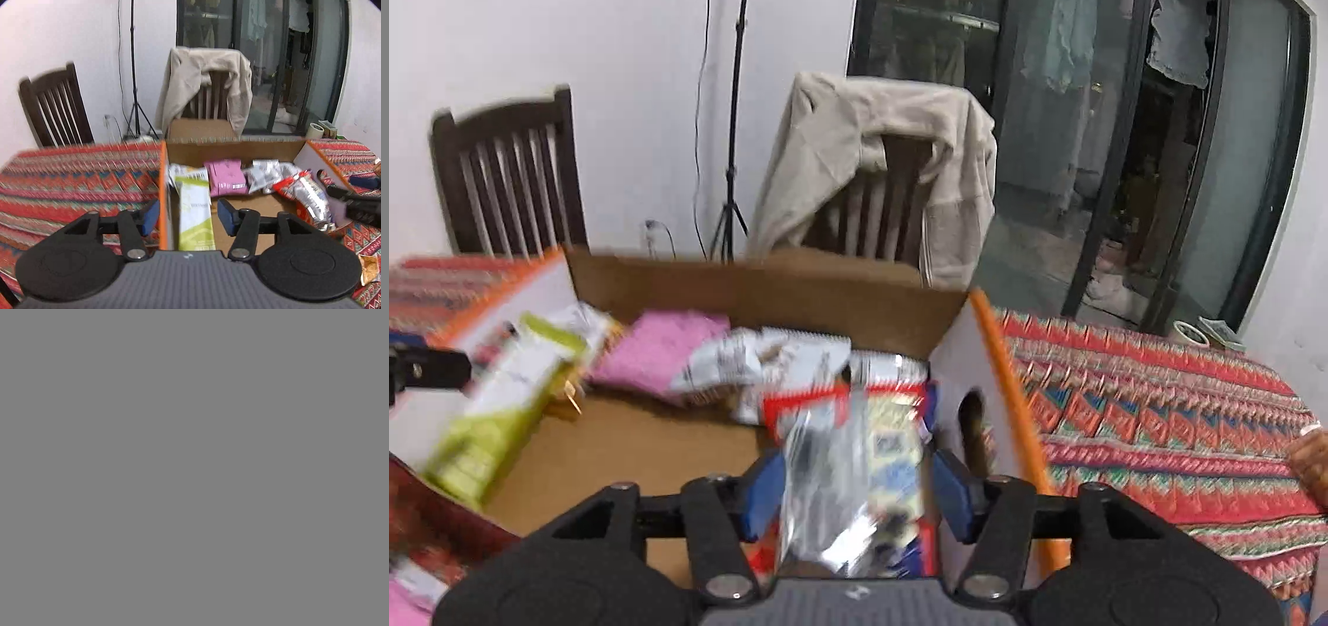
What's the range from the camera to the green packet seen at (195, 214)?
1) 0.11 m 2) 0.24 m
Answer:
2
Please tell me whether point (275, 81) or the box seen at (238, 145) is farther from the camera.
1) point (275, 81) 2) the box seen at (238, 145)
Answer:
1
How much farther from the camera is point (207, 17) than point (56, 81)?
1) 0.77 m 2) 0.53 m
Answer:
1
